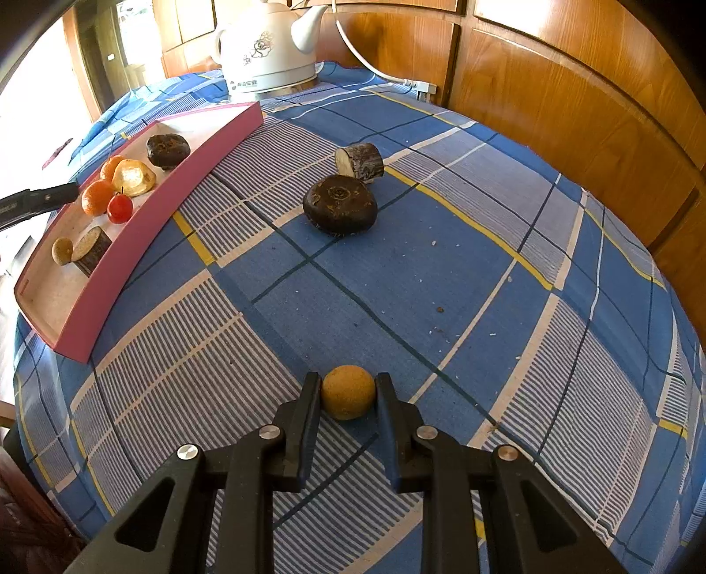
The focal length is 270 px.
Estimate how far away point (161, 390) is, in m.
0.114
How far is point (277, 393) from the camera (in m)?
0.121
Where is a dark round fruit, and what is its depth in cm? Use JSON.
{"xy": [340, 204], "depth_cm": 15.2}
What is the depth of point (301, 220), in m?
0.173
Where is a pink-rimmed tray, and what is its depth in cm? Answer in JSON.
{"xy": [132, 265], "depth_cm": 14.5}
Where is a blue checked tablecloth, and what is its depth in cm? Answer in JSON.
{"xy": [508, 308], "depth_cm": 14.6}
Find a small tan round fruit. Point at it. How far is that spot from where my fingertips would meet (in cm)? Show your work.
Where the fingertips would meet: at (349, 383), depth ≈ 12.9 cm
Small tan round fruit: at (348, 392), depth ≈ 10.6 cm
Forward = object depth - fingertip depth = 10.6 - 12.9 = -2.3 cm
Right of the fingertips ≈ 0.0 cm
Down from the fingertips ≈ -0.2 cm
Straight-line distance = √(forward² + right² + down²) = √((-2.3)² + 0.0² + (-0.2)²) = 2.3 cm
